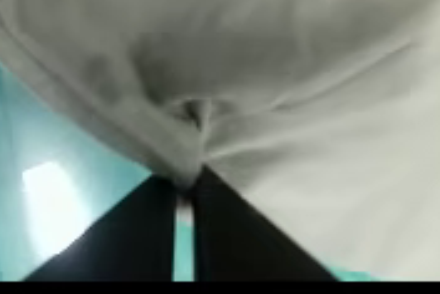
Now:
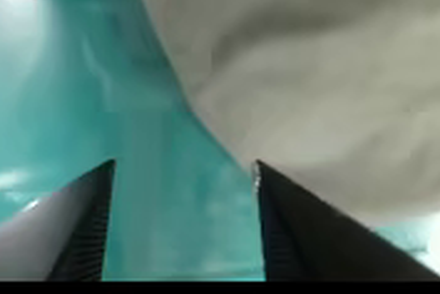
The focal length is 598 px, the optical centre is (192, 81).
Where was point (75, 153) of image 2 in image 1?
out of view
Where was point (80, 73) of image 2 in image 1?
out of view
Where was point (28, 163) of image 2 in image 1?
out of view
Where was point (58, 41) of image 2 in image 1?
out of view
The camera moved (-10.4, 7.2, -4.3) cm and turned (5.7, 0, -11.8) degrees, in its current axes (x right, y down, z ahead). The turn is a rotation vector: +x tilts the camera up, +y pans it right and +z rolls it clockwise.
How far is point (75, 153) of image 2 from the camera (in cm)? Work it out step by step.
Same point in image 1: out of view, so can't triangulate
Depth ~ 26.1 cm
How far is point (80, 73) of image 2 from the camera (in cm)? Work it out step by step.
Same point in image 1: out of view, so can't triangulate
Depth ~ 24.0 cm
